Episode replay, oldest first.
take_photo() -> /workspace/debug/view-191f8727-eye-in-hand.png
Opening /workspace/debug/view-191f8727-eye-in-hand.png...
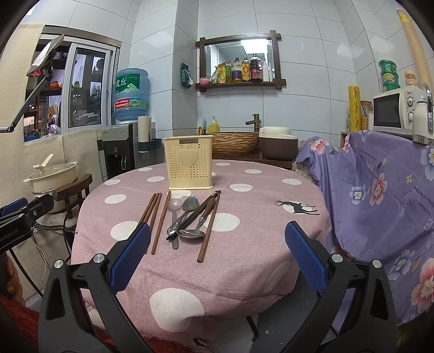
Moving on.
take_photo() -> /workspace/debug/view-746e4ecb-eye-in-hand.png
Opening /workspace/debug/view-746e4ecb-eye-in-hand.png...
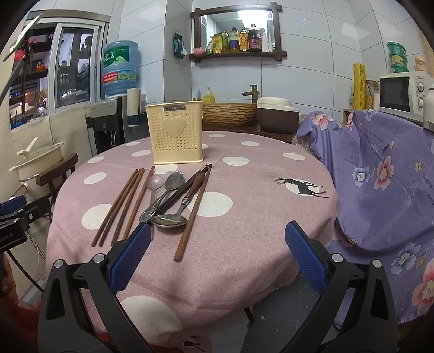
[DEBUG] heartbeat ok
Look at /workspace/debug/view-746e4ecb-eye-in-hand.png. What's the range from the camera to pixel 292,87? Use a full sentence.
The distance between the lens and pixel 292,87 is 1.053 m.
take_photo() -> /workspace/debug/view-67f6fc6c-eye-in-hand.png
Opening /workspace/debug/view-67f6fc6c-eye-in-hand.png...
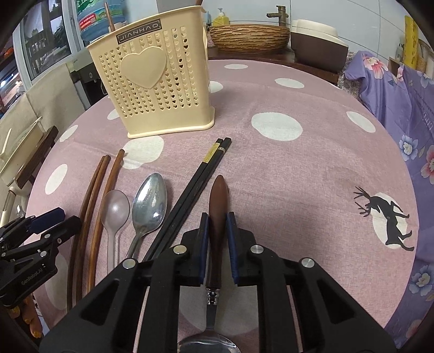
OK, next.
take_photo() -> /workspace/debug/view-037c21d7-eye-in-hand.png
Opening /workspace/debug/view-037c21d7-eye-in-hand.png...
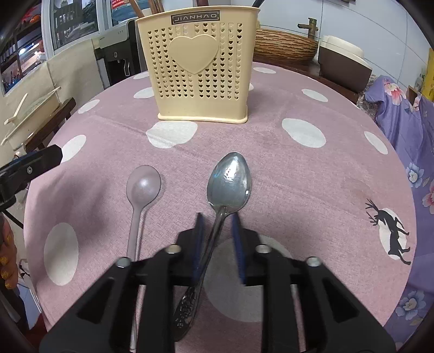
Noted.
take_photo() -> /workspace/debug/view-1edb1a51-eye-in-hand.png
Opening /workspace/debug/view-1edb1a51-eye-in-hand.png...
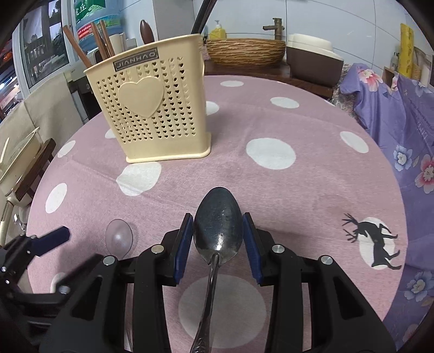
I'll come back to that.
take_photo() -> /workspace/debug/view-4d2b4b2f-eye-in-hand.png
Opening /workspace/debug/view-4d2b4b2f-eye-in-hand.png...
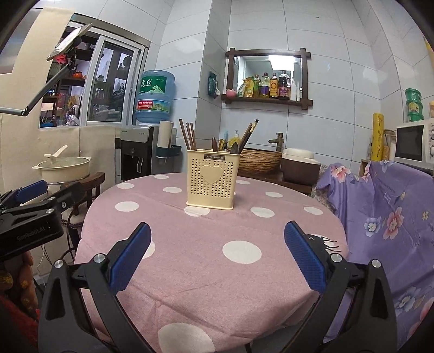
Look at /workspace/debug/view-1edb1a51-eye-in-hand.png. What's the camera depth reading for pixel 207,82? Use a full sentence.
The camera is separated from pixel 207,82 by 0.475 m.
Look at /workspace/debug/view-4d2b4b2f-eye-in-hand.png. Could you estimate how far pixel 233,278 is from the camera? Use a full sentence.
Relative to the camera, pixel 233,278 sits at a depth of 0.208 m.
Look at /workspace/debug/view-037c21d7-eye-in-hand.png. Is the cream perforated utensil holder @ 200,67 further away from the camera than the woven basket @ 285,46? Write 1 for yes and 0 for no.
0
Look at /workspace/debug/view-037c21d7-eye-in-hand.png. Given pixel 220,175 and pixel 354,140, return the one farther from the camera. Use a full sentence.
Out of pixel 220,175 and pixel 354,140, the one further from the camera is pixel 354,140.
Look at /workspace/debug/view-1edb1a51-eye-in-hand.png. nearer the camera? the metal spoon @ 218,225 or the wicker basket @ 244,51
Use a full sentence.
The metal spoon @ 218,225 and the wicker basket @ 244,51 differ in depth, and the closer of them is the metal spoon.
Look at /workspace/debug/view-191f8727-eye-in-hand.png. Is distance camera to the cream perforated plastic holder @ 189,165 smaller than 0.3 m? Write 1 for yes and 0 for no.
0
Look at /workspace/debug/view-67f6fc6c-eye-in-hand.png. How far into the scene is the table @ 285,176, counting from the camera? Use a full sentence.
Measured from the camera, the table @ 285,176 is 0.152 m away.
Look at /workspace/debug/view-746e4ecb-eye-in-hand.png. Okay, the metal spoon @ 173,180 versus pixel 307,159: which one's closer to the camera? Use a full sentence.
Between the metal spoon @ 173,180 and pixel 307,159, the lens is nearest to the metal spoon @ 173,180.
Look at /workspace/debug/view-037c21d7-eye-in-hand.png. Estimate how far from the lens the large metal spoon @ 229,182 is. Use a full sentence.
From the look of it, the large metal spoon @ 229,182 is 0.133 m from the camera.
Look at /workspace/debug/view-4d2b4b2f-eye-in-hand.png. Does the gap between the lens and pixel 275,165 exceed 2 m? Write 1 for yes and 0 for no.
0
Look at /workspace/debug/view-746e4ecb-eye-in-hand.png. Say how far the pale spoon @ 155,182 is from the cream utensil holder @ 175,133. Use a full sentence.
The direct distance between the pale spoon @ 155,182 and the cream utensil holder @ 175,133 works out to 0.146 m.
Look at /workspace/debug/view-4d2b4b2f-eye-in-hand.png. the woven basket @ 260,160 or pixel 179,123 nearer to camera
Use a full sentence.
Comparing how far the woven basket @ 260,160 and pixel 179,123 are from the camera, the nearer is the woven basket @ 260,160.
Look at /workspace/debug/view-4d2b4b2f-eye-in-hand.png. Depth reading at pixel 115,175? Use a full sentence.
Looking through the camera, pixel 115,175 is about 1.101 m away.
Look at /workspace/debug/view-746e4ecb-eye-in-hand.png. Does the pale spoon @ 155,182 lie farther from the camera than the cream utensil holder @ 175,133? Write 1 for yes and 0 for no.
0
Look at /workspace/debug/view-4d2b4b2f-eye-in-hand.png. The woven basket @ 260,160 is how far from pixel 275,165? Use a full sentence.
A string stretched from pixel 275,165 to the woven basket @ 260,160 would measure 0.136 m.
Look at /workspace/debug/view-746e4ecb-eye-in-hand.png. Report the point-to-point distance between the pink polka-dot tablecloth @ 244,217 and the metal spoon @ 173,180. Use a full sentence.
The estimated distance from the metal spoon @ 173,180 to the pink polka-dot tablecloth @ 244,217 is 0.153 m.
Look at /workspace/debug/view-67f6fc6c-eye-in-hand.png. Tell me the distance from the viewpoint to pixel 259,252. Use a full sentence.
The distance from the camera to pixel 259,252 comes out to 0.071 m.
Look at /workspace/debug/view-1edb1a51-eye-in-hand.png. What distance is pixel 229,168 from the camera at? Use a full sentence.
Pixel 229,168 lies at roughly 0.206 m from the camera.
